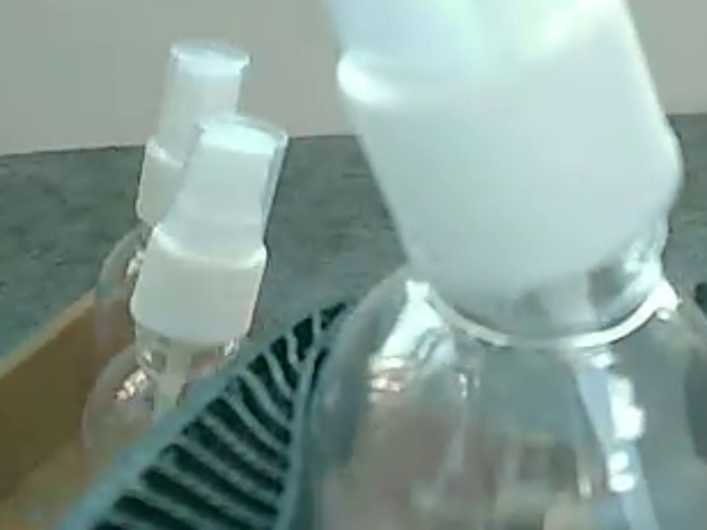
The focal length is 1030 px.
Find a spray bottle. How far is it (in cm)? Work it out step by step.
Position in the image: (203, 267)
Opposite edges: (141, 276), (250, 318)
Size in pixels = √((250 − 141)² + (318 − 276)²) = 117 px
Real size ≈ 2.2 cm
Distance = focal length × real size / size in pixels = 1030 × 2.2 / 117 = 19.4 cm
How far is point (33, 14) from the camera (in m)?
0.419
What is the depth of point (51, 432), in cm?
29.6
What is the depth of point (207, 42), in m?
0.450
